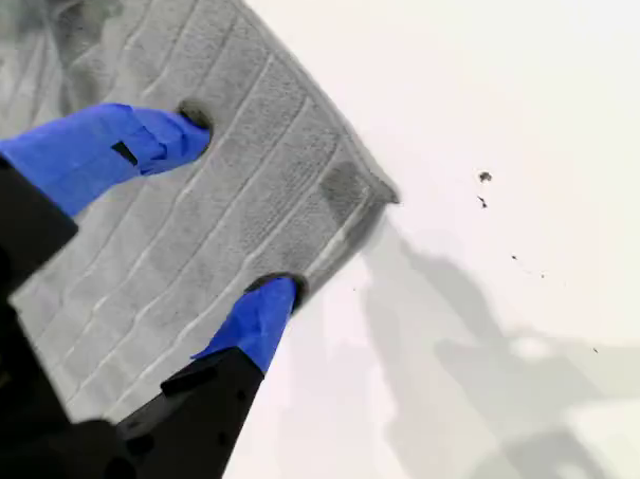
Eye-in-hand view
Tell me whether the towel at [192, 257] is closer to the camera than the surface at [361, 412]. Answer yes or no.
no
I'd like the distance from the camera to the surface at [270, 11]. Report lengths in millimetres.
The camera is 202mm from the surface at [270, 11].
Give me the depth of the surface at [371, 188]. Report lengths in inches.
Somewhere near 6.9in.
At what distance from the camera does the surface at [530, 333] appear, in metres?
Depth: 0.152m.
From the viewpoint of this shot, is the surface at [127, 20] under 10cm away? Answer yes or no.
no
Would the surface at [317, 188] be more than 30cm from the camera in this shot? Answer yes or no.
no
